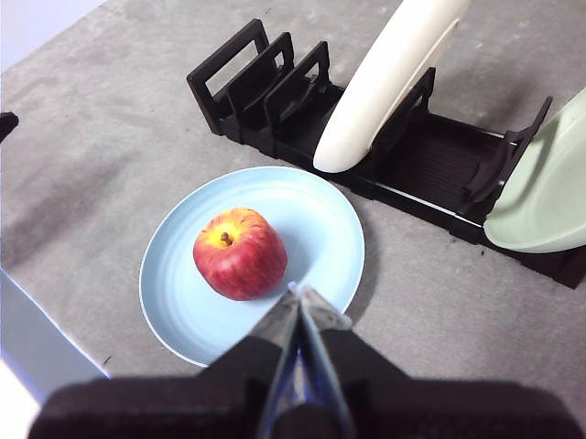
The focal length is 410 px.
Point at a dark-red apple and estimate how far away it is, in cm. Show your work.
Location: (239, 254)
Edge pixels: (210, 219), (271, 291)
Apparent size = √((271 − 210)² + (291 − 219)²) = 94 px
Physical size ≈ 7.6 cm
Distance = focal length × physical size / apparent size = 410 × 7.6 / 94 = 33.1 cm
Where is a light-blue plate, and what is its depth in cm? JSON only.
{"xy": [317, 220], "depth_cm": 38.8}
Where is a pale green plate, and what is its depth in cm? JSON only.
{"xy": [546, 198], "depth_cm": 33.4}
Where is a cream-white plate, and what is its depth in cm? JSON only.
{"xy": [388, 78], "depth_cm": 26.0}
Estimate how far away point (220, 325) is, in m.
0.345
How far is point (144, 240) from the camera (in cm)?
42.2
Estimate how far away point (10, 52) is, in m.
0.680
